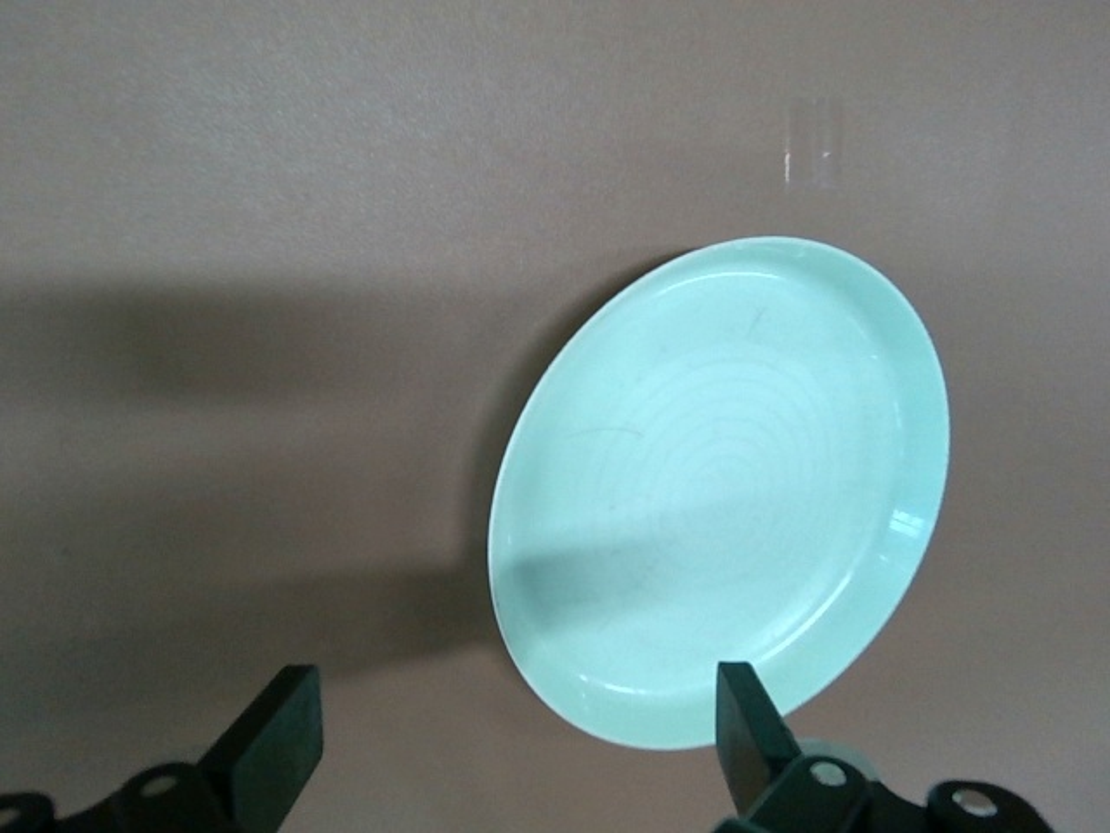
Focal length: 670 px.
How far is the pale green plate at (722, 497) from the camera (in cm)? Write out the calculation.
Actual span ≈ 18.7 cm
Edge pixels: (588, 731), (848, 254)
Apparent span = √((848 - 588)² + (731 - 254)²) = 543 px
Distance = focal length × actual span / apparent span = 670 × 18.7 / 543 = 23.1 cm
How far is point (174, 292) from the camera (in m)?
0.167
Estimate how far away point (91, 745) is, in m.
0.188
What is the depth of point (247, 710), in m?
0.127
